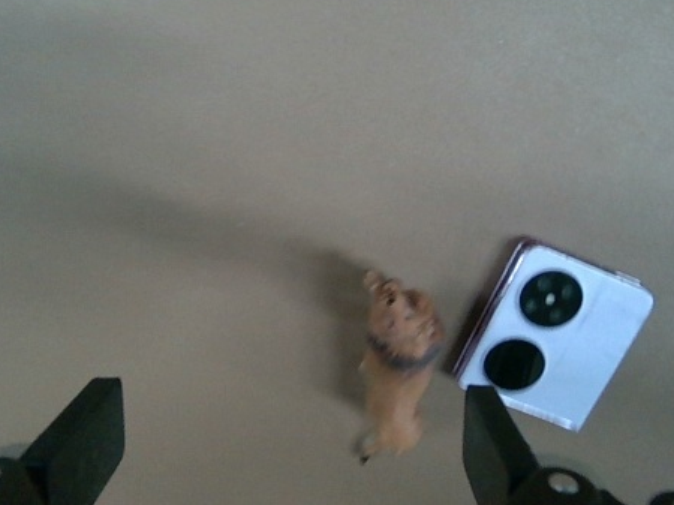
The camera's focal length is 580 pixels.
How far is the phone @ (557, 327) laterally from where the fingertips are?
It's 12.3 centimetres to the right.
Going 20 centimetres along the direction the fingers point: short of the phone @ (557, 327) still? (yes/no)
no
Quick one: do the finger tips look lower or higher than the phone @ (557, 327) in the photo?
In the photo, the finger tips appear lower than the phone @ (557, 327).
